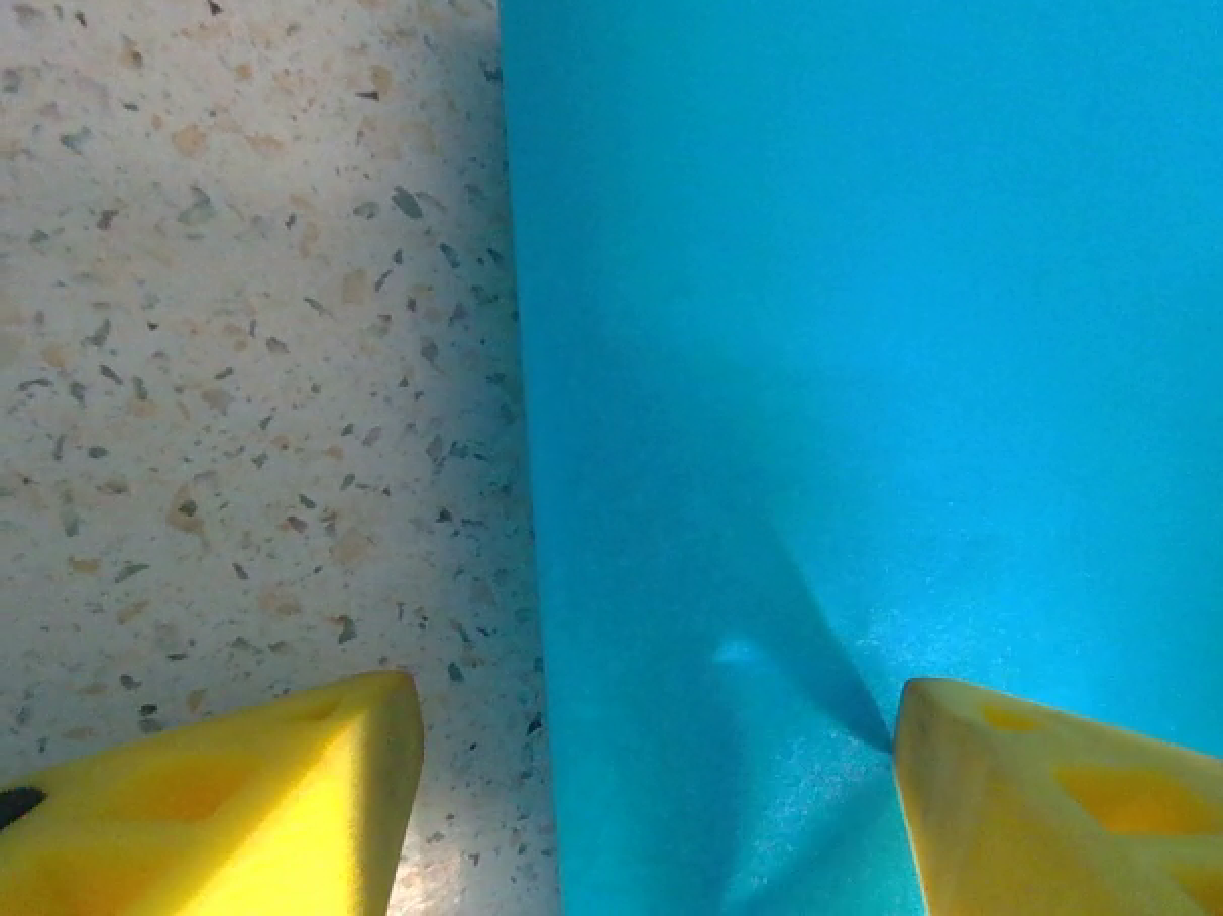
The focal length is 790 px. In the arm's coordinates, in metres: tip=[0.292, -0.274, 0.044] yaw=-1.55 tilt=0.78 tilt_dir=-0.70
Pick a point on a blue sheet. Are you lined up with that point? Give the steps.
Blue sheet: at (876, 220)
Going straight down, the gripper lands at: (654, 718)
Gap right in the image ≈ 0.026 m
Gap up in the image ≈ 0.062 m
Image right, in the arm's axes = (cos(yaw), sin(yaw)) = (cos(-1.55), sin(-1.55)) = (0.021, -1.000)
Image up, in the arm's axes = (-sin(yaw), cos(yaw)) = (1.000, 0.021)
Move = gap right × image right + gap up × image up = 0.026 × (0.021, -1.000) + 0.062 × (1.000, 0.021) = (0.063, -0.025) m
Target = tip + move = (0.292, -0.274) + (0.063, -0.025) = (0.355, -0.299) m
Distance to move = √(0.063² + (-0.025)²) = 0.068 m
Lined up (within 0.02 m)? 0.068 ≥ 0.02, so no
